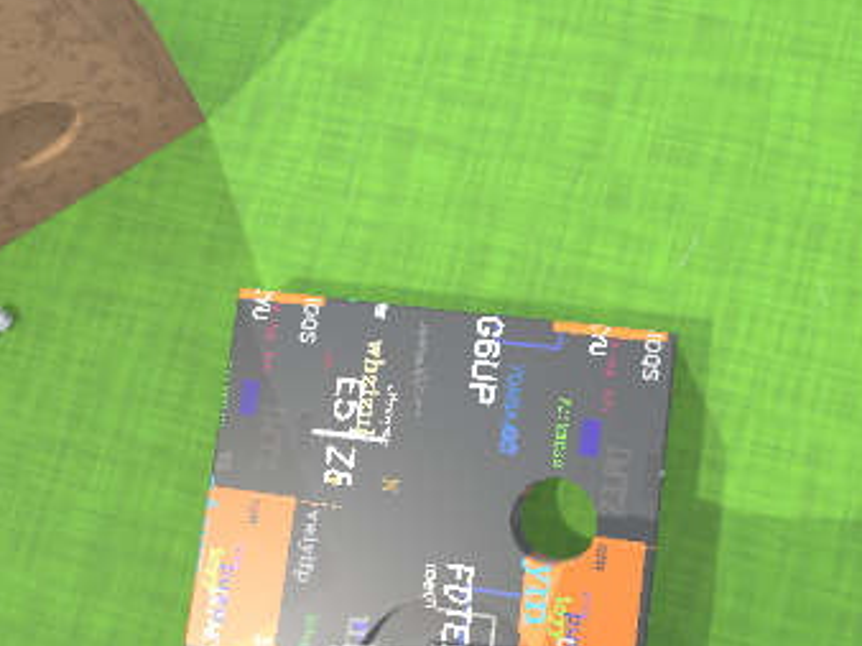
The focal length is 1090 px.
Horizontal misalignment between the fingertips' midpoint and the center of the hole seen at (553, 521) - 2.4 cm
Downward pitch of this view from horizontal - 76 degrees
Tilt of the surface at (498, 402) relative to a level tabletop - 0 degrees
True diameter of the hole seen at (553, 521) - 1.4 cm
